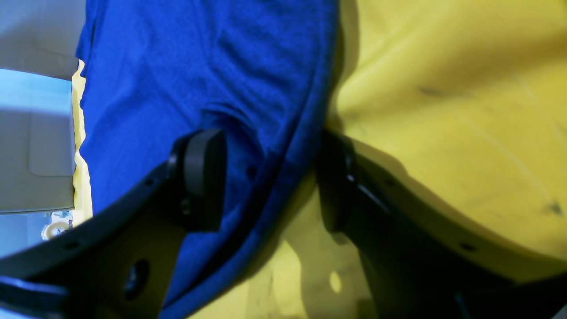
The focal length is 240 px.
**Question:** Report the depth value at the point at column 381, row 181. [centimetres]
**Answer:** 7.7 centimeters

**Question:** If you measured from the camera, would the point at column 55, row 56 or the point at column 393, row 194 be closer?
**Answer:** the point at column 393, row 194

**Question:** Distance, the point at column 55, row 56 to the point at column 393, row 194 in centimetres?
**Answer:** 105.1 centimeters

